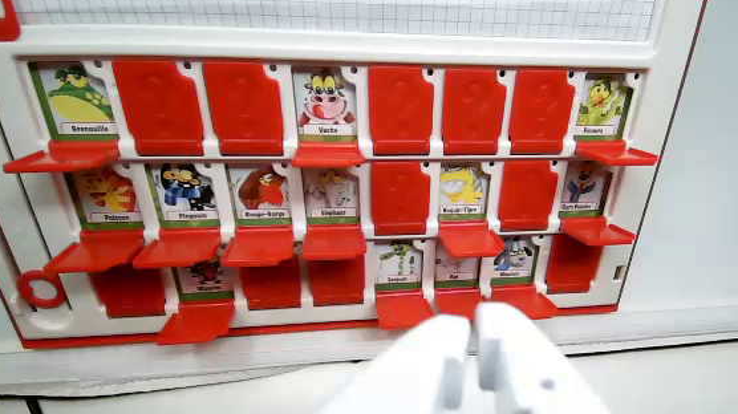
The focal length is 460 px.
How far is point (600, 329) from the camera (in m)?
0.277
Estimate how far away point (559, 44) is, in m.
0.194
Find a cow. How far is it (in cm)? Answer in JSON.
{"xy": [328, 102], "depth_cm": 19.4}
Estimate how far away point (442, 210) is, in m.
0.231
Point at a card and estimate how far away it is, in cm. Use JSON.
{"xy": [604, 106], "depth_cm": 21.7}
